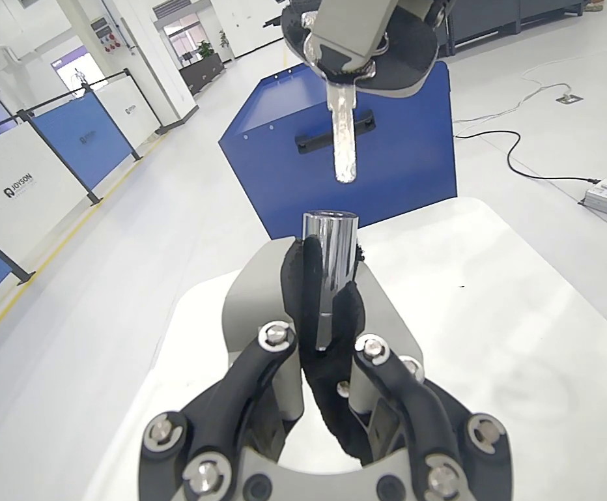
Roughly how far is the point seen at <329, 247> from the surface at <19, 268> in the actual scene?
3.8 meters

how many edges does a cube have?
a cube has 12 edges.

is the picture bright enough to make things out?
yes, the room is brightly lit and the main objects are easy to make out, though the white surfaces look a bit washed out.

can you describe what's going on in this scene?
a robot gripper is holding a shiny metal tube upright over a white table, while another gripper above it holds a narrow, shiny piece pointing down towards it. behind them is a blue box with a black handle, in a bright indoor space with pale floors and blue and white partition panels.

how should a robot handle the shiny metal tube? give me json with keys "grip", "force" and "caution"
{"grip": "hold it around its sides with padded fingers", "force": "firm but moderate", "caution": "the polished surface may be slippery, so keep it steady and avoid scratching it"}

For this image, determine the depth of the surface at <514, 219>.
1.3 meters

